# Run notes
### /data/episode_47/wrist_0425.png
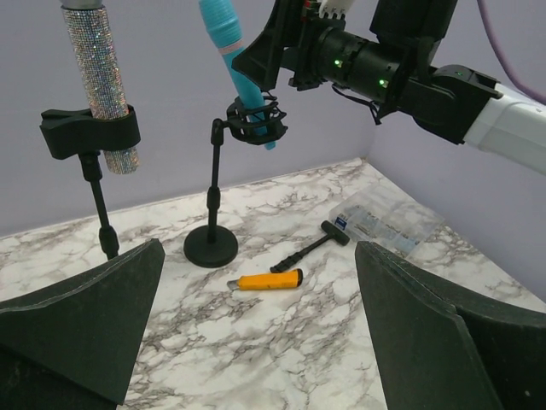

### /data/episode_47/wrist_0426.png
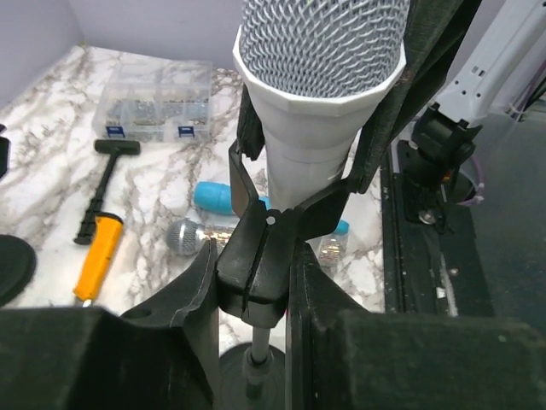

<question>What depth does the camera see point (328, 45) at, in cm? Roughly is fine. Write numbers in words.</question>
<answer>eight centimetres</answer>
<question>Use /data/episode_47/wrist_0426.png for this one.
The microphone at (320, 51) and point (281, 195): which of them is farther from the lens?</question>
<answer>point (281, 195)</answer>
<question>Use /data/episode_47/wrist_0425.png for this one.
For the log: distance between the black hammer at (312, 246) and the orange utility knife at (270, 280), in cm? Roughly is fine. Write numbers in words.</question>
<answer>fourteen centimetres</answer>
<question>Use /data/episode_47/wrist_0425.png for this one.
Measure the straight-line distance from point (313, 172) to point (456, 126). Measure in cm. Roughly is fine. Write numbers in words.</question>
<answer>sixty-four centimetres</answer>
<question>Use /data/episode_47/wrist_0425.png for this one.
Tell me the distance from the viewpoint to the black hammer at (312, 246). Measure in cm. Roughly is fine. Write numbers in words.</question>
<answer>seventy-two centimetres</answer>
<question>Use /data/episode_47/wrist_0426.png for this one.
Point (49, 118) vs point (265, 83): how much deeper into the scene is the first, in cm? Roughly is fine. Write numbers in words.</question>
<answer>fifty-three centimetres</answer>
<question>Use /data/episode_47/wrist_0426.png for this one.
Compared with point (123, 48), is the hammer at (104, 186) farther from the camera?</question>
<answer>no</answer>
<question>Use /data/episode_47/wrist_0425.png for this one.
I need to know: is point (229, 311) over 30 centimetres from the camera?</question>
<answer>yes</answer>
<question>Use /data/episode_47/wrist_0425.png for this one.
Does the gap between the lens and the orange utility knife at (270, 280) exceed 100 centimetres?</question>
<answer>no</answer>
